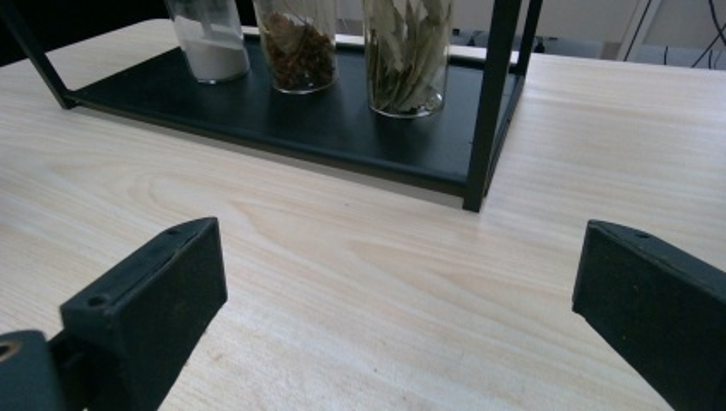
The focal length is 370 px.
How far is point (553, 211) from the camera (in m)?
0.219
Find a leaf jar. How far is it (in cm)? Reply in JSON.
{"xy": [406, 24], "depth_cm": 25.0}
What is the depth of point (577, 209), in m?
0.219
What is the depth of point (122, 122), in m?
0.328
